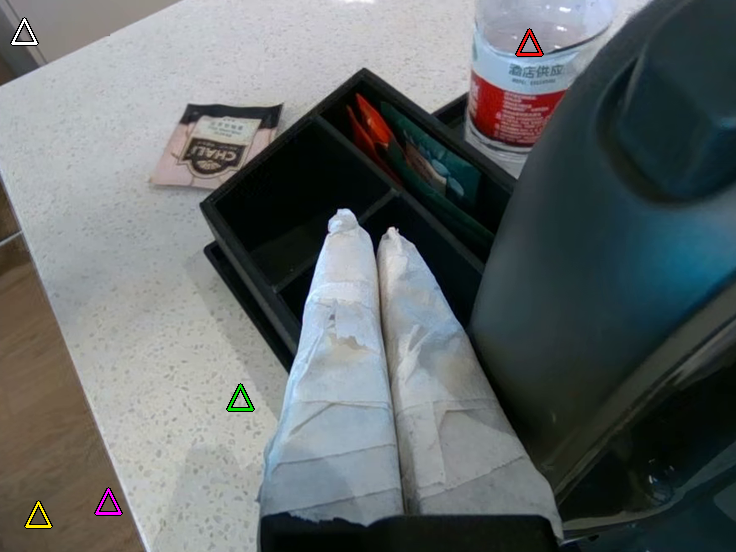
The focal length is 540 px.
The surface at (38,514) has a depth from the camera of 1.035 m.
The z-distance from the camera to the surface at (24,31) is 1.302 m.
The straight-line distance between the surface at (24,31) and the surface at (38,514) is 1.151 m.
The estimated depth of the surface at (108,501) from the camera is 1.037 m.
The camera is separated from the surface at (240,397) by 0.291 m.
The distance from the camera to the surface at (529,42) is 0.256 m.
